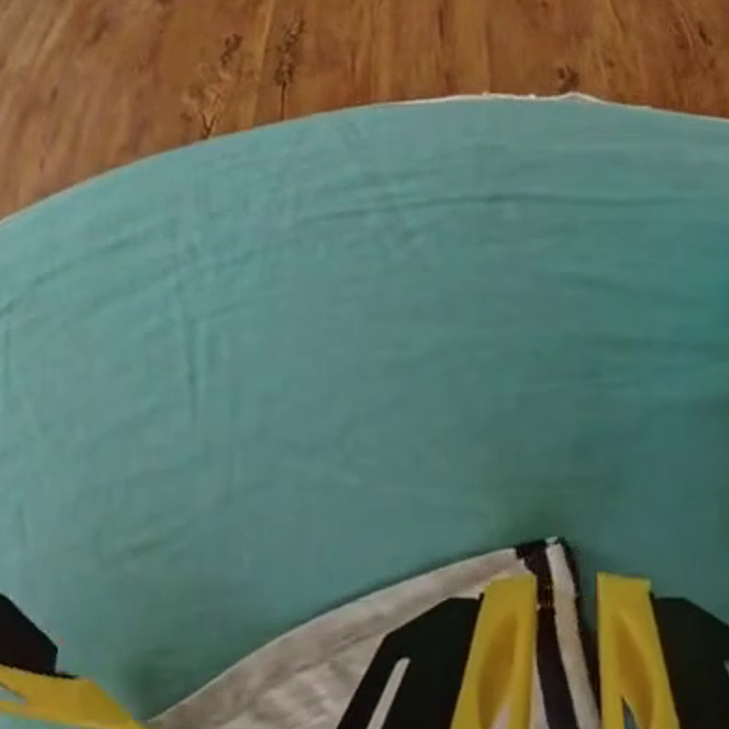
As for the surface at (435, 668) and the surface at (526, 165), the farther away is the surface at (526, 165).
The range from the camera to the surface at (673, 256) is 232 millimeters.
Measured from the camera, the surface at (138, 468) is 257 millimeters away.
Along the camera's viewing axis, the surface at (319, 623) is 218 millimeters out.
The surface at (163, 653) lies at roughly 237 millimeters from the camera.
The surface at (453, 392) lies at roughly 235 millimeters from the camera.
